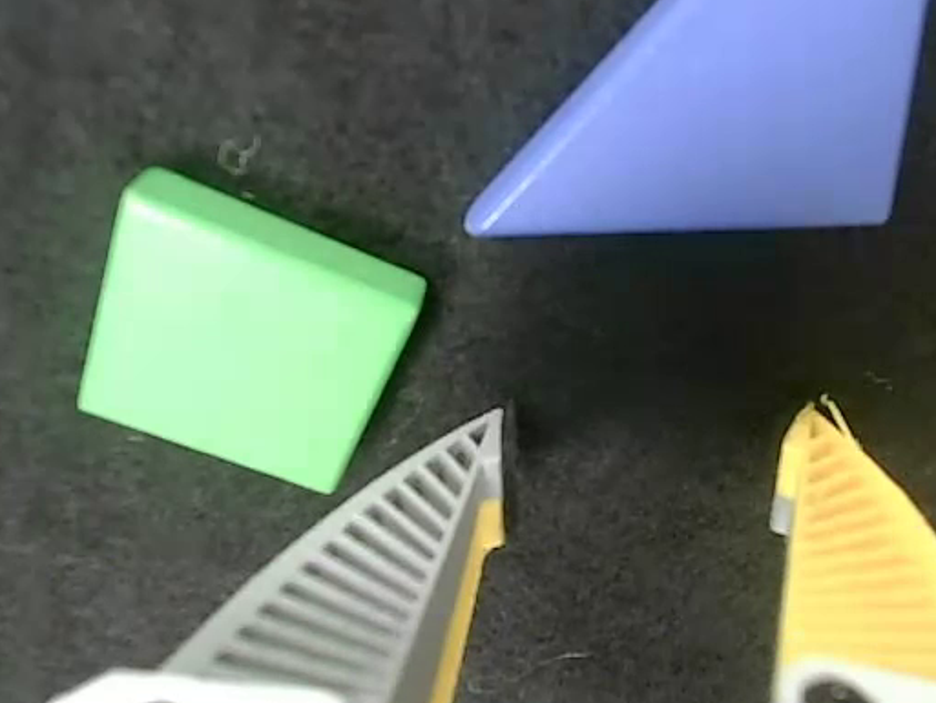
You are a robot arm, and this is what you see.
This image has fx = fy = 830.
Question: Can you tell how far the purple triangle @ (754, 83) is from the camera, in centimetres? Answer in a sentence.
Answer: Measured from the camera, the purple triangle @ (754, 83) is 8.5 centimetres away.

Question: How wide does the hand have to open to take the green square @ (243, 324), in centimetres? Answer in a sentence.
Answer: The width of the green square @ (243, 324) is 3.5 centimetres.

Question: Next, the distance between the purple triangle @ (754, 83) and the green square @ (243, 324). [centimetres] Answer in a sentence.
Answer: The purple triangle @ (754, 83) and the green square @ (243, 324) are 6.6 centimetres apart.

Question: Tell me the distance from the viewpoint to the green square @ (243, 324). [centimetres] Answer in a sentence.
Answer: The distance between the lens and the green square @ (243, 324) is 10.2 centimetres.

